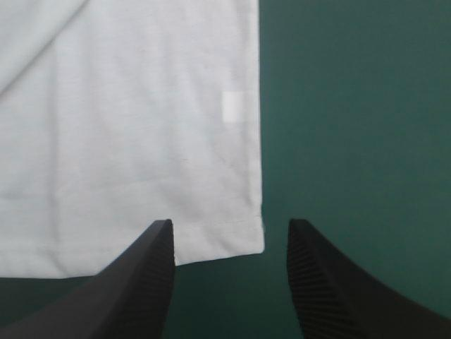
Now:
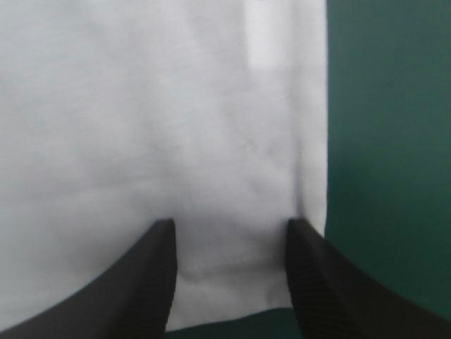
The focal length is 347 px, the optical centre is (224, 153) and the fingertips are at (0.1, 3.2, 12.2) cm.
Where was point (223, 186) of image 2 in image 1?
[207, 181]
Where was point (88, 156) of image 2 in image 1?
[136, 163]
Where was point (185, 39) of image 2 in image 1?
[194, 108]
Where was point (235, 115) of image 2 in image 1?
[215, 145]
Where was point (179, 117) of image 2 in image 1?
[187, 144]
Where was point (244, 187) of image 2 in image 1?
[218, 182]
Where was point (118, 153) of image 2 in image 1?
[152, 162]
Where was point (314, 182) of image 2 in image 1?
[254, 180]
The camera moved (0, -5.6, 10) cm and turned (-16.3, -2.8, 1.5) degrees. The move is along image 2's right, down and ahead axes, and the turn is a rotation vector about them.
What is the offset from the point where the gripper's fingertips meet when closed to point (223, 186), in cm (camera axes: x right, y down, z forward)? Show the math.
In image 1: (207, 181)
Lens distortion: small
Corrected for the turn = (207, 181) rotated by (16.3, 2.8, -1.5) degrees = (223, 81)
Disparity in y = 81 − 186 = -105 px
Pixels from centre = 81 − 153 = -72 px
Depth = (focal length × move down − pixels from centre × move ahead) ÷ disparity = (347 × (-5.6) − (-72) × 10) ÷ (-105) = (-1943.2 − (-720)) ÷ (-105) = -1223.2 ÷ (-105) = 11.6 cm
Right of the camera = (x − centre x) × depth ÷ focal length = (223 − 224) × 11.6 ÷ 347 = 0.0 cm
Down from the camera = (y − centre y) × depth ÷ focal length = (186 − 153) × 11.6 ÷ 347 = 1.1 cm
From the fingertips = (right, down, depth) − fingertips = (0.0, 1.1, 11.6) − (0.1, 3.2, 12.2) = (-0.1, -2.1, -0.6) cm
Between the fingers? no
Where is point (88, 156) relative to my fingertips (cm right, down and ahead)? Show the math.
In image 1: (136, 163)
Lens distortion: small
Corrected for the turn = (136, 163) rotated by (16.3, 2.8, -1.5) degrees = (150, 65)
Disparity in y = 65 − 156 = -91 px
Pixels from centre = 65 − 153 = -88 px
Depth = (focal length × move down − pixels from centre × move ahead) ÷ disparity = (347 × (-5.6) − (-88) × 10) ÷ (-91) = (-1943.2 − (-880)) ÷ (-91) = -1063.2 ÷ (-91) = 11.7 cm
Right of the camera = (x − centre x) × depth ÷ focal length = (88 − 224) × 11.7 ÷ 347 = -4.6 cm
Down from the camera = (y − centre y) × depth ÷ focal length = (156 − 153) × 11.7 ÷ 347 = 0.1 cm
From the fingertips = (right, down, depth) − fingertips = (-4.6, 0.1, 11.7) − (0.1, 3.2, 12.2) = (-4.7, -3.1, -0.5) cm
Between the fingers? no
